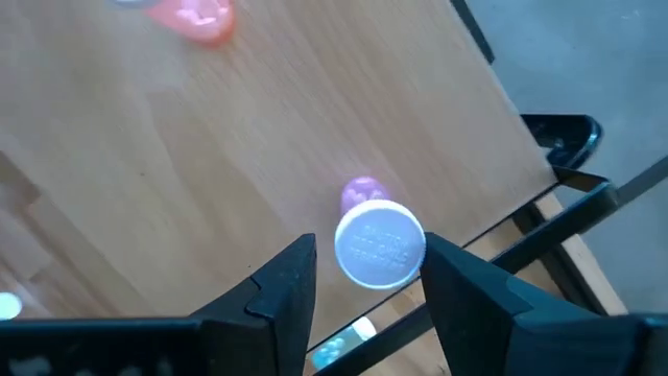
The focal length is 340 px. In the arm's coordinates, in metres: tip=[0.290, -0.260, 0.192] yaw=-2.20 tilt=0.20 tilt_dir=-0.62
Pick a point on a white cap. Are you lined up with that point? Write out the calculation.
White cap: at (379, 236)
Going straight down, the gripper lands at: (373, 246)
Gap right in the picture ≈ 0.001 m
Gap up in the picture ≈ 0.007 m
Picture right, in the arm's axes = (cos(yaw), sin(yaw)) = (cos(-2.20), sin(-2.20)) = (-0.589, -0.808)
Picture up, in the arm's axes = (-sin(yaw), cos(yaw)) = (0.808, -0.589)
Move = gap right × picture right + gap up × picture up = 0.001 × (-0.589, -0.808) + 0.007 × (0.808, -0.589) = (0.005, -0.005) m
New position = tip + move = (0.290, -0.260) + (0.005, -0.005) = (0.295, -0.265) m
Length of the move = √(0.005² + (-0.005)²) = 0.007 m
Lined up (within 0.02 m)? 0.007 < 0.02, so yes
